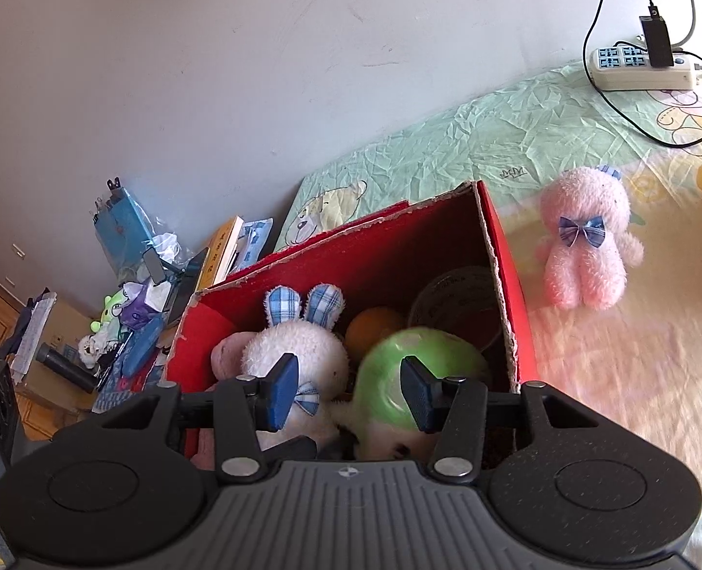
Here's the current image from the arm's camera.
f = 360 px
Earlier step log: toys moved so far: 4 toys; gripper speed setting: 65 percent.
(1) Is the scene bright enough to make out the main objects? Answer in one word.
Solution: Yes
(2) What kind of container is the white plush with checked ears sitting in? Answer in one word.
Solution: Box
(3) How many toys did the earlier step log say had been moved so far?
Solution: The log said 4 toys had been moved so far.
(4) From where this photo was taken, how far away is the pink bunny at (x=585, y=244), in centimeters? Round it.
Solution: 24
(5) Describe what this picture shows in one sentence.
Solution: A black gripper with blue tips is over an open red cardboard box holding plush toys and an orange round object, while a pink plush toy sits on the patterned sheet beside it.
